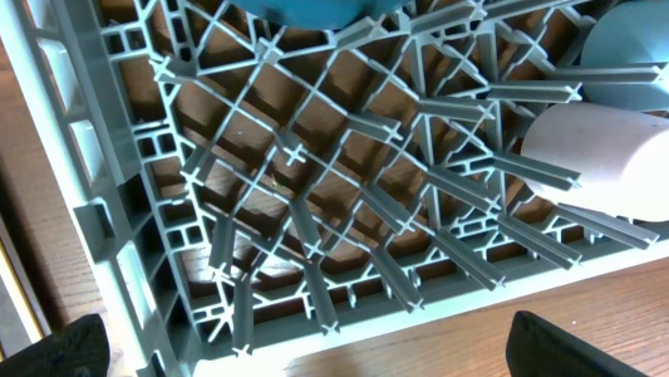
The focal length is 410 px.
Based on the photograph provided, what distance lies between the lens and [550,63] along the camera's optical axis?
0.309 meters

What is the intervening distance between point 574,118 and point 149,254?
30.1 centimetres

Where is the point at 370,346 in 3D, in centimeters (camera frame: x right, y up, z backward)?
(3.2, -14.0, -35.9)

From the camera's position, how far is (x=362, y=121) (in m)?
0.261

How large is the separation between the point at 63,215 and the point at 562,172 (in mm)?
333

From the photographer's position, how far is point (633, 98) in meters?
0.276

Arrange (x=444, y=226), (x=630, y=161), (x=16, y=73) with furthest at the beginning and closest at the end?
(x=444, y=226), (x=630, y=161), (x=16, y=73)

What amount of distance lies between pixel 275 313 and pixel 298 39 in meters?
0.211

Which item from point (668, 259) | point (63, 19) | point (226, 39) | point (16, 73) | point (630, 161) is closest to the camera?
point (16, 73)

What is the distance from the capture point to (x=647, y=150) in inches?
9.29

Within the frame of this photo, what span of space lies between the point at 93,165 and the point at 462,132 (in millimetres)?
247

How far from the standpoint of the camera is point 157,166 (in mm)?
279

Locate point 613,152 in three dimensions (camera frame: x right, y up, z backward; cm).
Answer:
(16.2, 2.1, -24.6)

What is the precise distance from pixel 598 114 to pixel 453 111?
3.71 inches

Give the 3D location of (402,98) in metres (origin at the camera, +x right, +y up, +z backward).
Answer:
(0.049, 0.065, -0.303)

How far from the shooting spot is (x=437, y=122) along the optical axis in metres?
0.311

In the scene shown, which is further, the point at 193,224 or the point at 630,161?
the point at 193,224

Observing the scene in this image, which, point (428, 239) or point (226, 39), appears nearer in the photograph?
point (226, 39)

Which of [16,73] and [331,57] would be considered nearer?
[16,73]

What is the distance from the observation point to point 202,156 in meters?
0.265

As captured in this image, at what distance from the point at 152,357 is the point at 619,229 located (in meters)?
0.319

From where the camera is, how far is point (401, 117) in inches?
12.10

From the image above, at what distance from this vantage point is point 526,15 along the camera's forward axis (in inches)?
11.85
